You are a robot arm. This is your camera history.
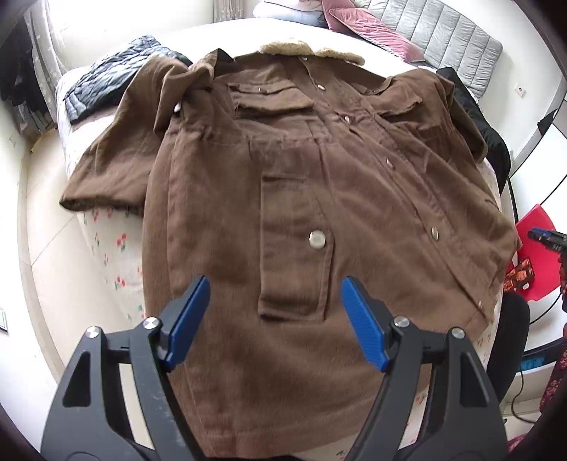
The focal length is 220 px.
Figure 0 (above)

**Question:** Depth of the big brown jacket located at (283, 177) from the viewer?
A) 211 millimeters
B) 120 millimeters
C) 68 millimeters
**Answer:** A

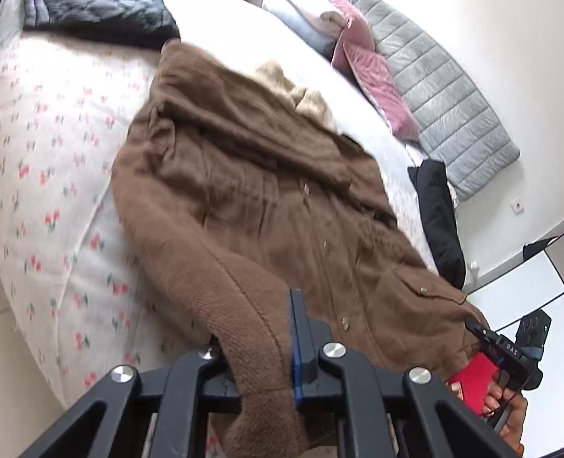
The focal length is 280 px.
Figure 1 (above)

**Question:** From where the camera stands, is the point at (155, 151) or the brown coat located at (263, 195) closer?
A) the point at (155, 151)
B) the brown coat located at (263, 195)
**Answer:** A

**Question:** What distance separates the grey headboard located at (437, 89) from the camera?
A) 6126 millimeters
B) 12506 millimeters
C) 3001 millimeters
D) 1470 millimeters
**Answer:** D

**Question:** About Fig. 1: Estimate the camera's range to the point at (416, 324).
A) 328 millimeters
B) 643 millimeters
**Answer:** A

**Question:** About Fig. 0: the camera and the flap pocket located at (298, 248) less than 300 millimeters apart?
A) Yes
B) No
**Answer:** A

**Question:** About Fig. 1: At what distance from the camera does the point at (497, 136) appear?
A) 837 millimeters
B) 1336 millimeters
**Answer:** B

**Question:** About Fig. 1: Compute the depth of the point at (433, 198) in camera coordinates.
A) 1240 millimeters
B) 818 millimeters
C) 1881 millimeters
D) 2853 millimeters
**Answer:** B

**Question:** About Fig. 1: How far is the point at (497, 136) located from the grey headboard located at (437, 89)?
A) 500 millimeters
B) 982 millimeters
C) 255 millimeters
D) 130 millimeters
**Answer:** A

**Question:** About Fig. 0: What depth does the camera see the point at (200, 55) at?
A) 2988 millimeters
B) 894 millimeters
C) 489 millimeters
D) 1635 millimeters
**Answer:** C

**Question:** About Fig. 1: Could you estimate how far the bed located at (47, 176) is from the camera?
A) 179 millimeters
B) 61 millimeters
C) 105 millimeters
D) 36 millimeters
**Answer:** A

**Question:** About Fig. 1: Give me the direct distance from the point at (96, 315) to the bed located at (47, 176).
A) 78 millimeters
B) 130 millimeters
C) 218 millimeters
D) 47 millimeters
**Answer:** B

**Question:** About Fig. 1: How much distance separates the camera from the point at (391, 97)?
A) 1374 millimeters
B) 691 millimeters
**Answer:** A

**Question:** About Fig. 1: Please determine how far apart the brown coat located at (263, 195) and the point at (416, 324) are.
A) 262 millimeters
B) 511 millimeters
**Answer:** A

